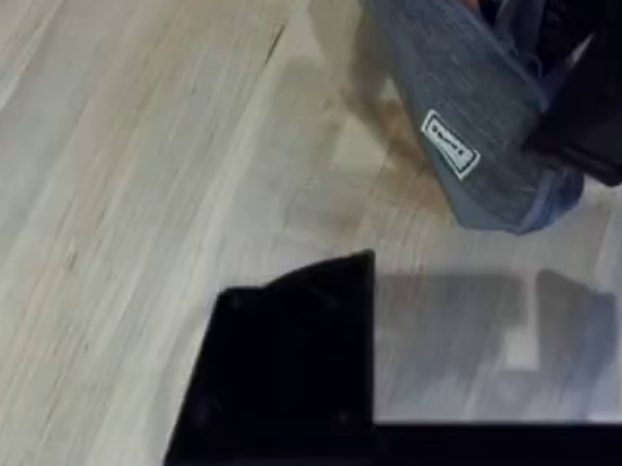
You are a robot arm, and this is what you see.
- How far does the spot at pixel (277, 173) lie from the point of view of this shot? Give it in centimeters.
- Approx. 34.5 centimetres
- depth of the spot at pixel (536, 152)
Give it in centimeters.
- Approx. 22.8 centimetres
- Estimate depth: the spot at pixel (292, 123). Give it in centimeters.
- Approx. 35.0 centimetres
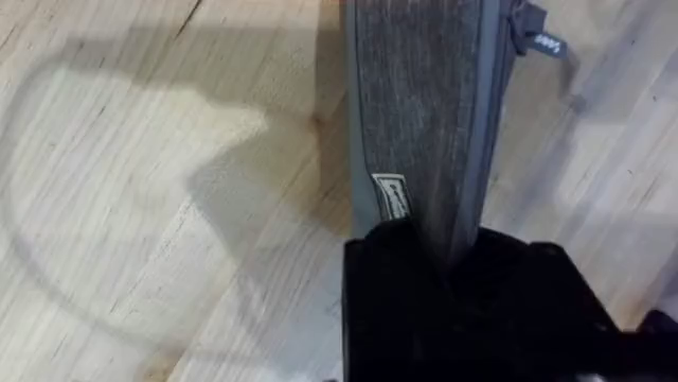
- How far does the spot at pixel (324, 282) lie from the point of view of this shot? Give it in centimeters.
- Approx. 24.6 centimetres
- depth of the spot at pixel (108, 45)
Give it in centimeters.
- Approx. 19.4 centimetres
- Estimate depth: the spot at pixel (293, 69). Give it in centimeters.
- Approx. 21.9 centimetres
